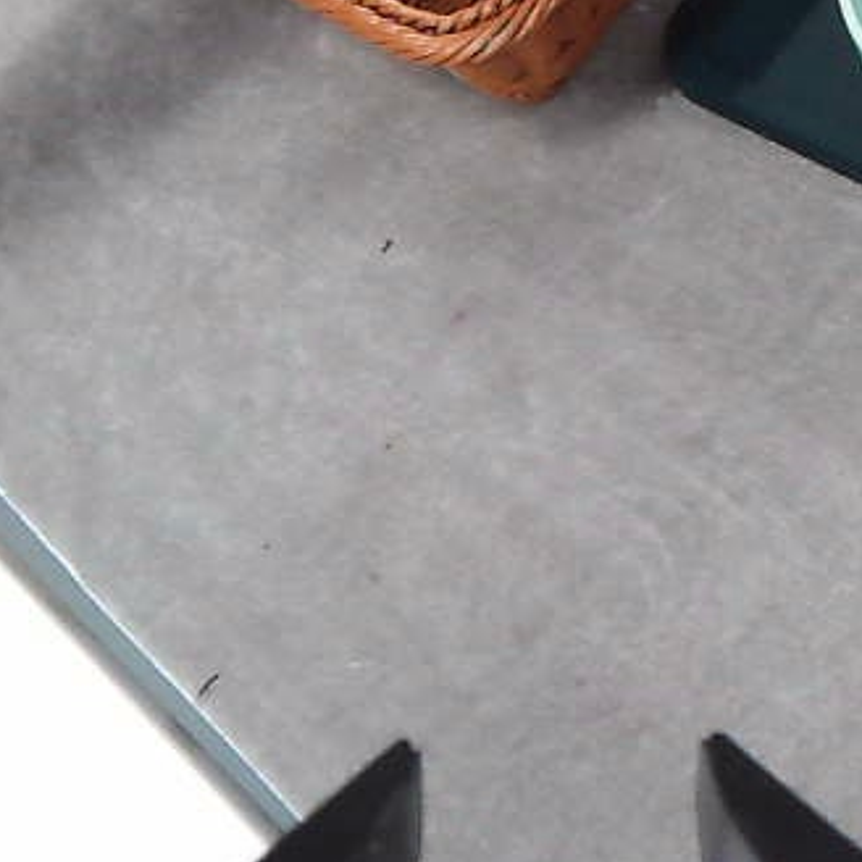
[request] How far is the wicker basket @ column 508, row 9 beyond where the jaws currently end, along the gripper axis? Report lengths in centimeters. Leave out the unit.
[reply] 26.8
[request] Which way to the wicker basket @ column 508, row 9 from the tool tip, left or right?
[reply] left
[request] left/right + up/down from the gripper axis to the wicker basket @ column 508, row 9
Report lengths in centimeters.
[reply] 1.4 left and 7.8 up
